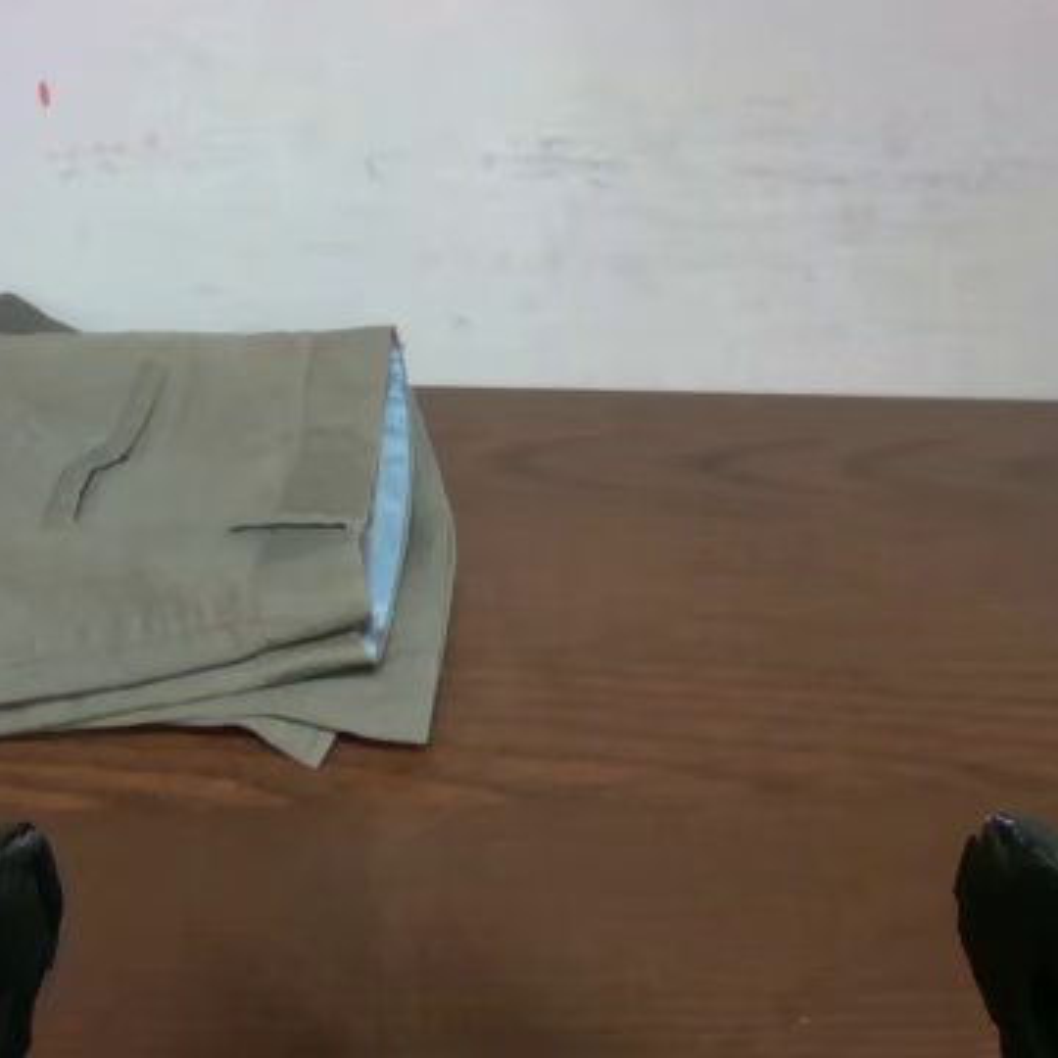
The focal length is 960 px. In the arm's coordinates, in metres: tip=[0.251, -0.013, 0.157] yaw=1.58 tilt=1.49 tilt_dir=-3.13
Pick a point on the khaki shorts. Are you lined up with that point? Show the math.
Khaki shorts: pixel (39, 545)
Where the gripper would land if lowered vertically: below the image
Gap right in the image ≈ -0.161 m
Gap up in the image ≈ 0.221 m
Image right, in the arm's axes = (cos(yaw), sin(yaw)) = (cos(1.58), sin(1.58)) = (-0.009, 1.000)
Image up, in the arm's axes = (-sin(yaw), cos(yaw)) = (-1.000, -0.009)
Move = gap right × image right + gap up × image up = -0.161 × (-0.009, 1.000) + 0.221 × (-1.000, -0.009) = (-0.220, -0.163) m
Target = tip + move = (0.251, -0.013) + (-0.220, -0.163) = (0.031, -0.176) m
Distance to move = √((-0.220)² + (-0.163)²) = 0.274 m
Lined up (within 0.02 m)? 0.274 ≥ 0.02, so no
